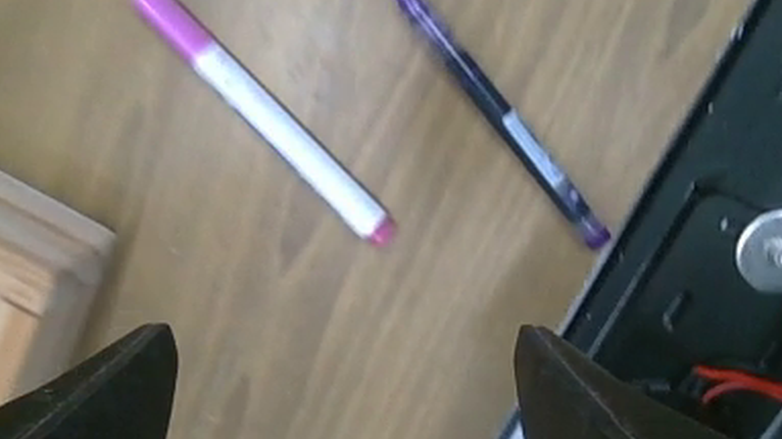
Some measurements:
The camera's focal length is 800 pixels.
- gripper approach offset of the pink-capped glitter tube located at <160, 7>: 15.7cm
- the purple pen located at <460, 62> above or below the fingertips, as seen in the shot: above
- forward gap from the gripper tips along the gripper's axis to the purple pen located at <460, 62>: 13.8cm
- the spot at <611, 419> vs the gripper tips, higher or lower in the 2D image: lower
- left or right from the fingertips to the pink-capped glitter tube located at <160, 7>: left
